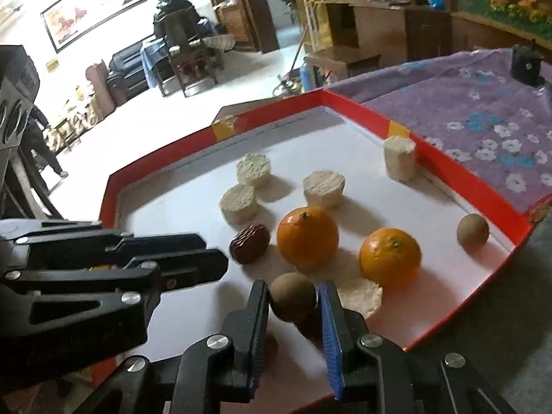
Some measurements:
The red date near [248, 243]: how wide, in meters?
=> 0.028 meters or so.
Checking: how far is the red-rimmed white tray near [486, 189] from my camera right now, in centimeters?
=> Its depth is about 14.6 centimeters.
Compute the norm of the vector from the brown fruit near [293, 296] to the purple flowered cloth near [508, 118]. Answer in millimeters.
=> approx 338 millimeters
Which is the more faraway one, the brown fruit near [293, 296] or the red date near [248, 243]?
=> The red date is deeper.
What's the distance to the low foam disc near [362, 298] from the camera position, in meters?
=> 0.126 meters, roughly.
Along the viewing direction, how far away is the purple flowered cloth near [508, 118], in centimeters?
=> It's roughly 23.9 centimeters from the lens.
